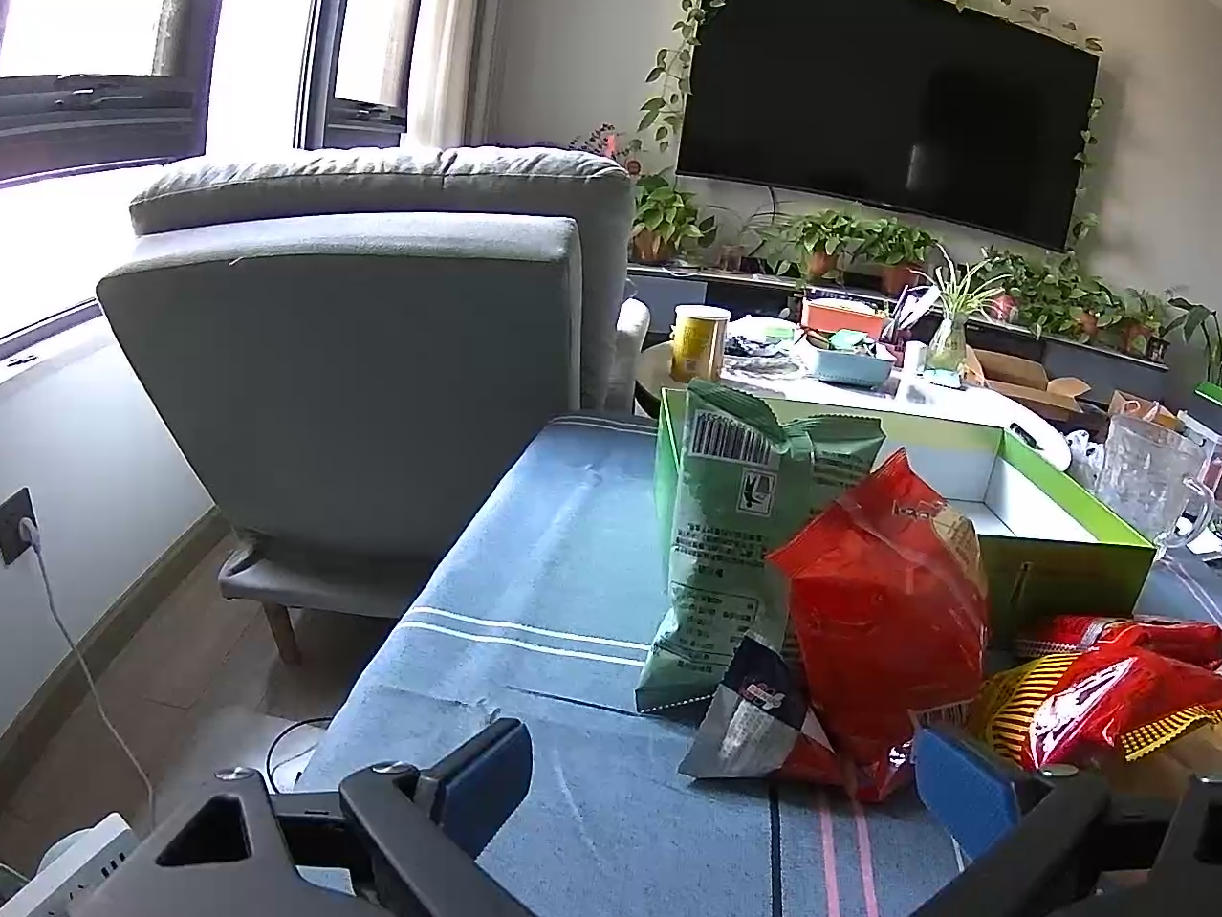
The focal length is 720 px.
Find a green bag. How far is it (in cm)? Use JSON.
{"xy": [731, 536], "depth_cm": 27.5}
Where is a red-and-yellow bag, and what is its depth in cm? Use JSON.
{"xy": [1123, 709], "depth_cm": 19.5}
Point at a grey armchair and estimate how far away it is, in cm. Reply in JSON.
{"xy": [367, 345], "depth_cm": 59.6}
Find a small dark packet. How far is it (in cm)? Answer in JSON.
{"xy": [754, 718], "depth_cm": 25.7}
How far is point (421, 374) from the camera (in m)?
0.632
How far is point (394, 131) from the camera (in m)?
1.816
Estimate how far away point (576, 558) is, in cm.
39.9
